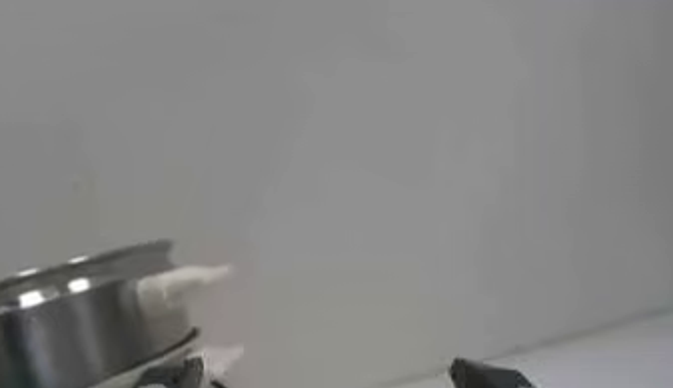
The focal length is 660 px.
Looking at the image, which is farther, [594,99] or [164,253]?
[594,99]

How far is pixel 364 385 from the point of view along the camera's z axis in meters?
0.76

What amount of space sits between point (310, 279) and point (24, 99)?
1.315 feet

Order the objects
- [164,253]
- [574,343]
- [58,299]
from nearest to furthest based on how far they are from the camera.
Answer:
1. [58,299]
2. [164,253]
3. [574,343]

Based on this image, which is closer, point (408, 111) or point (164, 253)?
point (164, 253)

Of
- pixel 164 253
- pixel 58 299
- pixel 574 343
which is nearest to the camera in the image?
pixel 58 299

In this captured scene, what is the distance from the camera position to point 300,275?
29.92 inches

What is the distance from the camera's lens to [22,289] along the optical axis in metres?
0.35

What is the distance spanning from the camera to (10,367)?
340mm

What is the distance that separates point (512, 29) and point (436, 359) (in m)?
0.38

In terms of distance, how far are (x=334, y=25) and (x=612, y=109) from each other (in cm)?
32.1

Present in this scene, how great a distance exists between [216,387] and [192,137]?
293 mm

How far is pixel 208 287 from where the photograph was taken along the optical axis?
0.45 metres

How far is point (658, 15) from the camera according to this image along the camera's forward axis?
74.9cm

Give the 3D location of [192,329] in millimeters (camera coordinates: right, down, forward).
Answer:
(-104, 97, 467)

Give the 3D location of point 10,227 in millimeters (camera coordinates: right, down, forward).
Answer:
(-393, 40, 774)

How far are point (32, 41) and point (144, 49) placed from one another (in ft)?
0.45

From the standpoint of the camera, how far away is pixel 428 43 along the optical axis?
2.477ft

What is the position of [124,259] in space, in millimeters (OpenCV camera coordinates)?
(-133, 41, 406)

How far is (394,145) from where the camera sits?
2.484 feet

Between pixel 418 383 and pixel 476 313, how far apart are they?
103 mm

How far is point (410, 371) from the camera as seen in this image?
0.76 m
